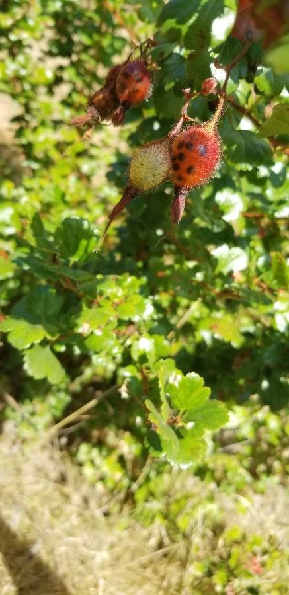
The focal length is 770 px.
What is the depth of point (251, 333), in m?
0.296
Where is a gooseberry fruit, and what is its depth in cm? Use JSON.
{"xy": [192, 161], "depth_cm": 18.5}
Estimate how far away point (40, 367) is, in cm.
25.5
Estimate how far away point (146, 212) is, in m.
0.282
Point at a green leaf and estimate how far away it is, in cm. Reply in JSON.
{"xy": [163, 431], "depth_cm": 20.1}
